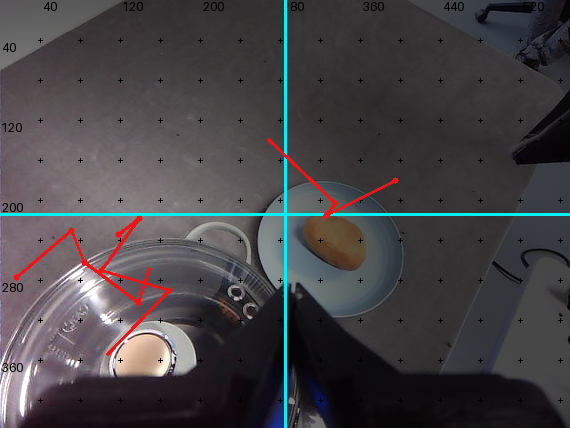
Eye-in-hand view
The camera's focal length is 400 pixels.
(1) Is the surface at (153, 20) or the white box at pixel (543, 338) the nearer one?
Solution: the white box at pixel (543, 338)
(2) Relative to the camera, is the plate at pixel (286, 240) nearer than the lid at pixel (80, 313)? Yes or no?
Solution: no
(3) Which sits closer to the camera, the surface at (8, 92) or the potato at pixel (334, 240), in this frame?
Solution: the potato at pixel (334, 240)
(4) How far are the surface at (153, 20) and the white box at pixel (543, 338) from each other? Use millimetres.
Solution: roughly 840 mm
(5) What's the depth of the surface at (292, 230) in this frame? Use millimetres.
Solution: roughly 570 mm
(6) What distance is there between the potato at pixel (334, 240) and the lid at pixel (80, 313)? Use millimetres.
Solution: roughly 289 mm
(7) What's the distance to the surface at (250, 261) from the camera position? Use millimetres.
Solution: roughly 541 mm
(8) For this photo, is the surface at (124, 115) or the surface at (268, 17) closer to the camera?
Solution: the surface at (124, 115)
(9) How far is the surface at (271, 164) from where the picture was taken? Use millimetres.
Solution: roughly 628 mm
